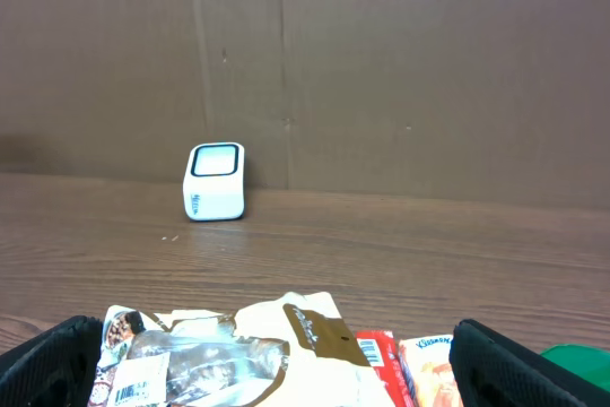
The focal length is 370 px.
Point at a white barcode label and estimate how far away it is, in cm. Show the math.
Position in the image: (140, 377)
Edge pixels: (114, 379), (165, 379)
Apparent size = 165 - 114 = 51 px
True size ≈ 3.8 cm
Distance from the camera = focal length · true size / apparent size = 370 · 3.8 / 51 = 27.6 cm
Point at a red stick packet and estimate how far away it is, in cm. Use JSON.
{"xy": [376, 343], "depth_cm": 31.9}
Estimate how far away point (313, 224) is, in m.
0.536
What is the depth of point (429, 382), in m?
0.265
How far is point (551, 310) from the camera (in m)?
0.355
